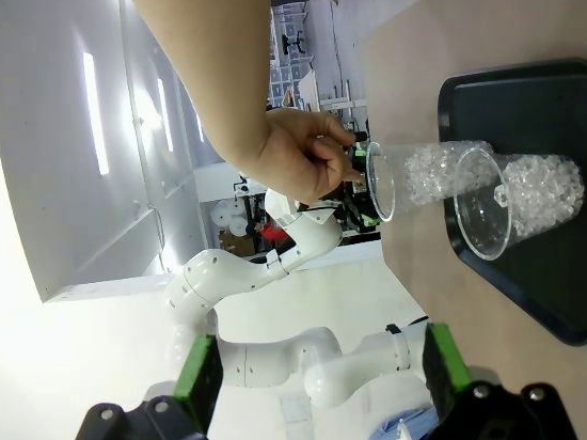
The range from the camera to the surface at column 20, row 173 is 1.81 m.
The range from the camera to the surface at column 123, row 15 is 3.45 m.
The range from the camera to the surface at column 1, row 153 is 1.63 m.
